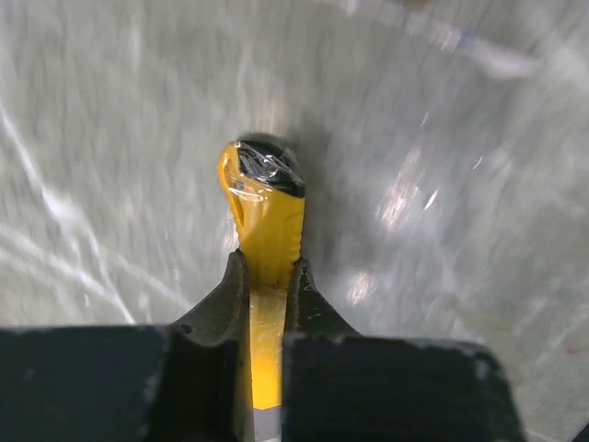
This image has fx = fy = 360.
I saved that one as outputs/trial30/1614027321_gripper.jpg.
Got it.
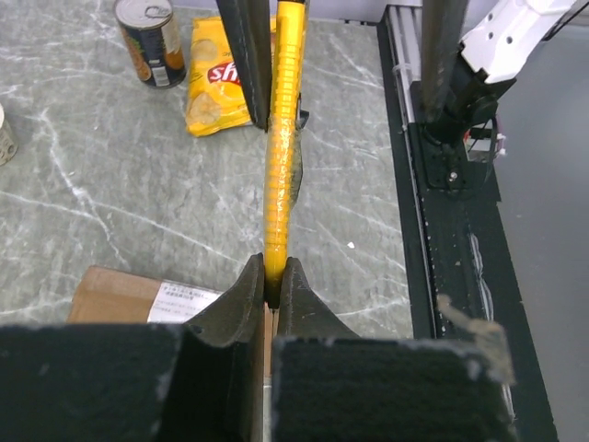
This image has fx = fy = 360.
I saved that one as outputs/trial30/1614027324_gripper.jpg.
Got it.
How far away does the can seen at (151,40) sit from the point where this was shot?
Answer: approx. 18.3 inches
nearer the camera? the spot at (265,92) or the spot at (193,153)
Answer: the spot at (265,92)
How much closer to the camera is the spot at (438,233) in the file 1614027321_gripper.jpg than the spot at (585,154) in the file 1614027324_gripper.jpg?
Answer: 17.2 inches
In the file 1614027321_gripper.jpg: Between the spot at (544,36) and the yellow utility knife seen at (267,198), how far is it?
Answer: approx. 4.2 inches
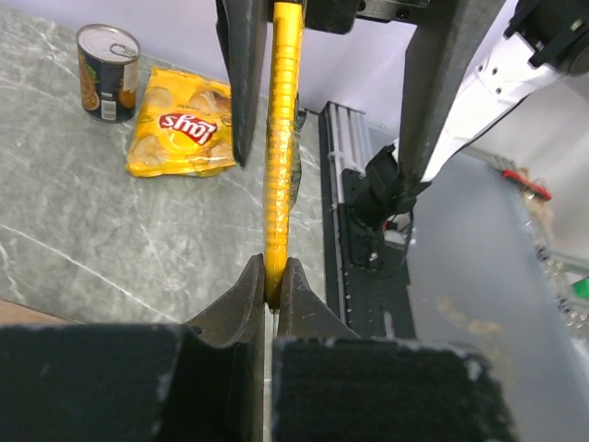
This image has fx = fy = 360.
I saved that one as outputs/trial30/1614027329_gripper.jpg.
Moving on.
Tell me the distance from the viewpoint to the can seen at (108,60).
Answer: approx. 17.5 inches
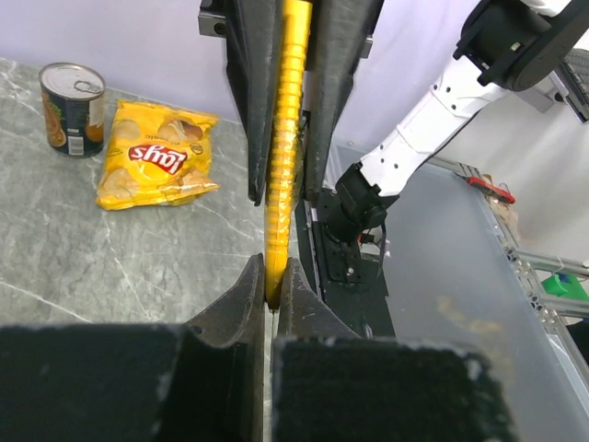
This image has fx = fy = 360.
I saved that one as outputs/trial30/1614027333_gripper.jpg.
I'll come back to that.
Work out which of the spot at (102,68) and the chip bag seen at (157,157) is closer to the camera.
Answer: the chip bag seen at (157,157)
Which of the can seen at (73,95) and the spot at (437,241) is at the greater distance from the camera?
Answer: the spot at (437,241)
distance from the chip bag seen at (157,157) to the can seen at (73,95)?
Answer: approx. 5.1 inches
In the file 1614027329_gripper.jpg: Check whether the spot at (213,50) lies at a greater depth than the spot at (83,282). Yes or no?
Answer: yes
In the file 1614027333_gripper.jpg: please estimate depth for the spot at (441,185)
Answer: approx. 35.4 inches
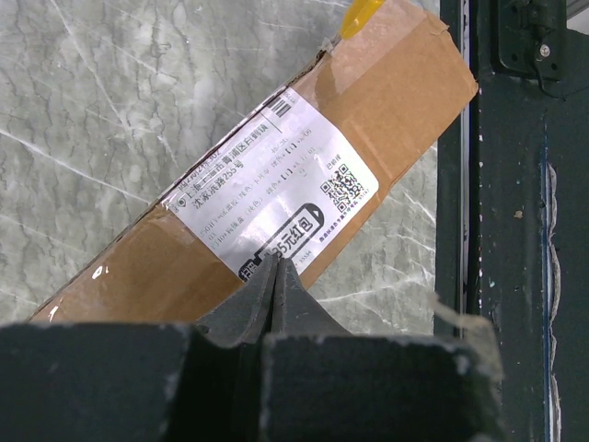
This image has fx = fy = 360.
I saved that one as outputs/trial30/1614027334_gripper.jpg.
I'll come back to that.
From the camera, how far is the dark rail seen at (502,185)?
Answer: approx. 11.0 inches
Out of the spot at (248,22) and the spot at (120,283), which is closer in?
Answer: the spot at (120,283)
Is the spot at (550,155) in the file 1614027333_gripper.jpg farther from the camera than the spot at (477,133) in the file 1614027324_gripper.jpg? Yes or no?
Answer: yes
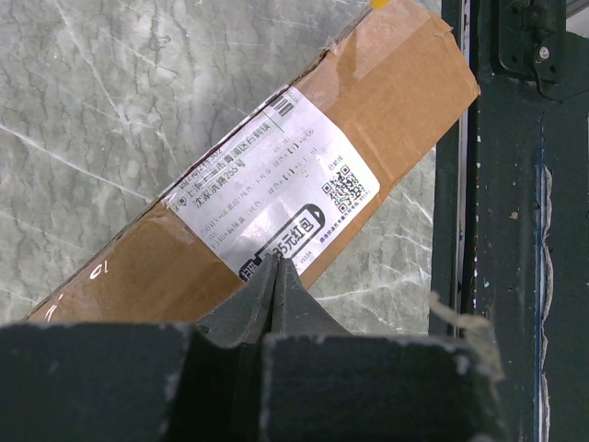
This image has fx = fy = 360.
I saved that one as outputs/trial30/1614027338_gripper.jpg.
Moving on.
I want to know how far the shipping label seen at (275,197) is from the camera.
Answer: approx. 5.9 inches
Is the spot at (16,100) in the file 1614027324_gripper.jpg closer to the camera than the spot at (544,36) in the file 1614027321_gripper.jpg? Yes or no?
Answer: no
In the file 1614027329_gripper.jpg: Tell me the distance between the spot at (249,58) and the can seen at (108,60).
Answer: approx. 16.7 inches
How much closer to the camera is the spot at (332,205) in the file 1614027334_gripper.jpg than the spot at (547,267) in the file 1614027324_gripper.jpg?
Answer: 13.1 inches
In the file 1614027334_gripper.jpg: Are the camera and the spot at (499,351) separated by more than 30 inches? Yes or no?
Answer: no
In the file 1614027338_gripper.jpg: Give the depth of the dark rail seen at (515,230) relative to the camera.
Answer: approx. 11.1 inches
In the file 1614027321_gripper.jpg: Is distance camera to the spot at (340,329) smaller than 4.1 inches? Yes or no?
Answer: yes
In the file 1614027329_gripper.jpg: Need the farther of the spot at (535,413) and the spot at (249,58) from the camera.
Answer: the spot at (535,413)
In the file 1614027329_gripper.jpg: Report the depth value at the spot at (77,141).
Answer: approx. 19.4 inches
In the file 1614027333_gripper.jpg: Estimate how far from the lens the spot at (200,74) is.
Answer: approx. 26.8 inches
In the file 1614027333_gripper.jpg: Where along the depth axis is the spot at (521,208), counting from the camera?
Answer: approx. 45.8 inches
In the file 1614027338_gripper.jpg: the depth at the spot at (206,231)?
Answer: approx. 5.7 inches
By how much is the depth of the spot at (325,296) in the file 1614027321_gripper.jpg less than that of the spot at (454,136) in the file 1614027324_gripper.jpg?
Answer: 14.4 inches
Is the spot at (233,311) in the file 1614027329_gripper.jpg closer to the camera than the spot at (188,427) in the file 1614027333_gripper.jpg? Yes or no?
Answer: no
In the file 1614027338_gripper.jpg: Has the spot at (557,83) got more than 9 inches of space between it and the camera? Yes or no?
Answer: yes
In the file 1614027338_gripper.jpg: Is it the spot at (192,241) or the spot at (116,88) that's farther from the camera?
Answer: the spot at (116,88)
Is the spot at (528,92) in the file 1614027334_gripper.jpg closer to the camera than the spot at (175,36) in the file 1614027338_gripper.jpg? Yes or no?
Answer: no
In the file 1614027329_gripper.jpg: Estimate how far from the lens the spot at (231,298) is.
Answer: approx. 3.9 inches
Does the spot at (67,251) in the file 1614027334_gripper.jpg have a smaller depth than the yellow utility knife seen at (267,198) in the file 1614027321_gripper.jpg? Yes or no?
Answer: no
